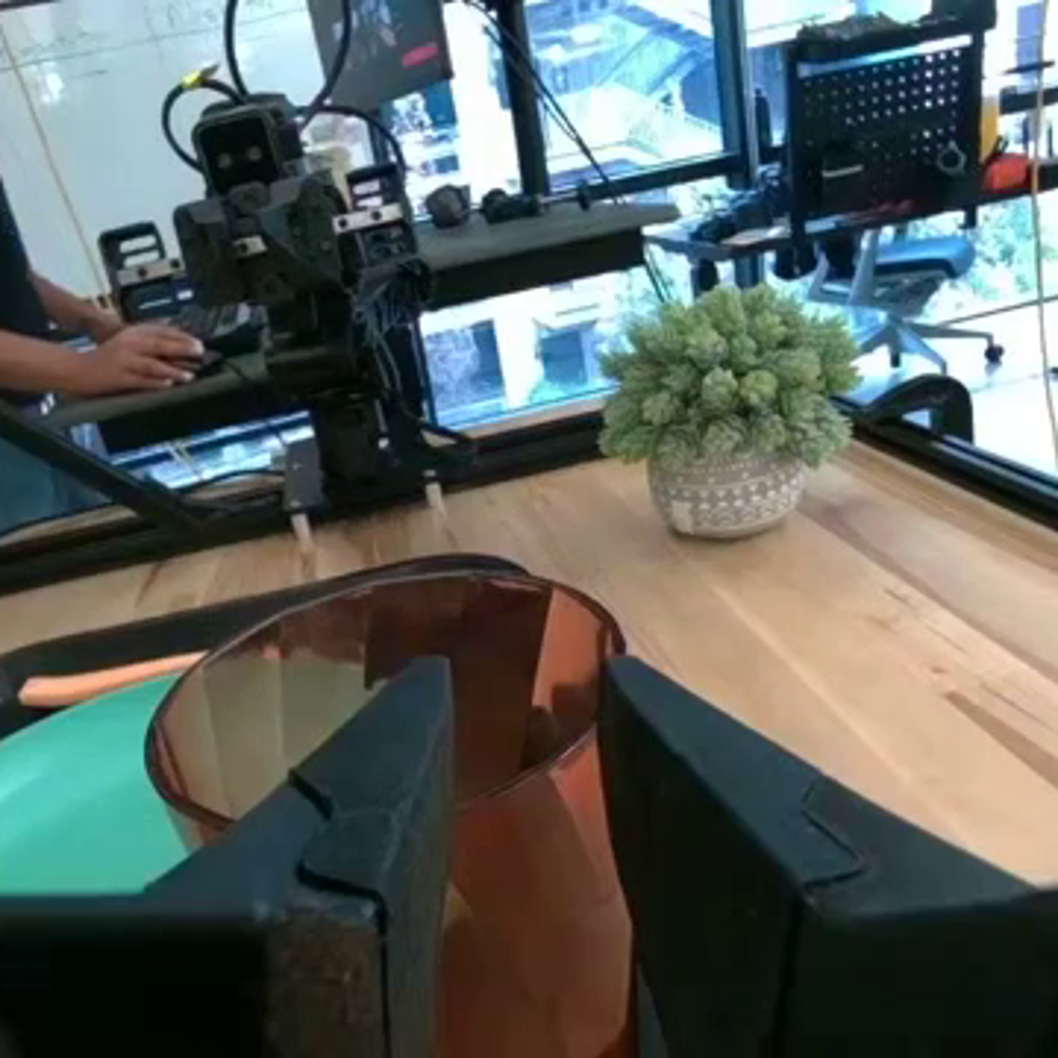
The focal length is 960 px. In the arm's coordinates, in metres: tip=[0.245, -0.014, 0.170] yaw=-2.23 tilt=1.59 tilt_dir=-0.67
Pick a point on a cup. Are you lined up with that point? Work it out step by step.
Cup: pixel (533, 941)
Going straight down, the gripper lands: below the picture
Error right in the picture ≈ -0.007 m
Error up in the picture ≈ 0.019 m
Picture right, in the arm's axes = (cos(yaw), sin(yaw)) = (cos(-2.23), sin(-2.23)) = (-0.612, -0.790)
Picture up, in the arm's axes = (-sin(yaw), cos(yaw)) = (0.790, -0.612)
Move = error right · picture right + error up · picture up = -0.007 · (-0.612, -0.790) + 0.019 · (0.790, -0.612) = (0.019, -0.006) m
Target = tip + move = (0.245, -0.014) + (0.019, -0.006) = (0.264, -0.020) m
Length of the move = √(0.019² + (-0.006)²) = 0.01992 m
Lined up (within 0.02 m)? 0.01992 < 0.02, so yes
